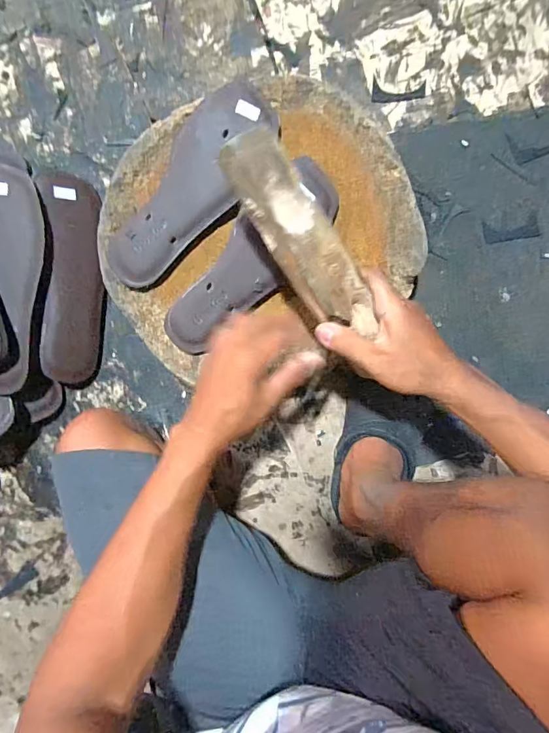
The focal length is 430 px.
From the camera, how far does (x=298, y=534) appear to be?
0.600 m

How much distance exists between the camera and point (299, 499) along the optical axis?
23.57 inches

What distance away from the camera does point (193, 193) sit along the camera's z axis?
1.542ft

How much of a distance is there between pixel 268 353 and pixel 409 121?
36.8 cm

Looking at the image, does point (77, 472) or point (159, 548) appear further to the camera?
point (77, 472)

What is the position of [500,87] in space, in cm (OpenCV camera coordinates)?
(27.8, -34.3, 52.3)

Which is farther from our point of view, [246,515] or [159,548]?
[246,515]

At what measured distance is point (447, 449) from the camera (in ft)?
1.914

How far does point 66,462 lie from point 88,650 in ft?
0.655

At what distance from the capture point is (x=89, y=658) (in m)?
0.298

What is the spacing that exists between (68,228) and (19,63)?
0.230 meters

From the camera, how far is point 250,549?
45.6 cm

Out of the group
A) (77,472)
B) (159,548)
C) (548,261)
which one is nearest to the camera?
(159,548)

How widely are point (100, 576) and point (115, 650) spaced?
5.2cm

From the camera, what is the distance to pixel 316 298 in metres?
0.382

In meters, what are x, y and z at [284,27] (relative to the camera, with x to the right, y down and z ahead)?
(0.013, -0.428, 0.537)

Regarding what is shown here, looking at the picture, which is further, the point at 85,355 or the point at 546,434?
the point at 85,355

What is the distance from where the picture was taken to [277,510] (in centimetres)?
60.1

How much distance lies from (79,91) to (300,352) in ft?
1.481

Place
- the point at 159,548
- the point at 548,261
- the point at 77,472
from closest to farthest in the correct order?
the point at 159,548
the point at 77,472
the point at 548,261

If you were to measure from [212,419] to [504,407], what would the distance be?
0.252m

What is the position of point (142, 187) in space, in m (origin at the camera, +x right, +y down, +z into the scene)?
(-0.152, -0.206, 0.489)

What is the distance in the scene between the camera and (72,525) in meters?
0.453
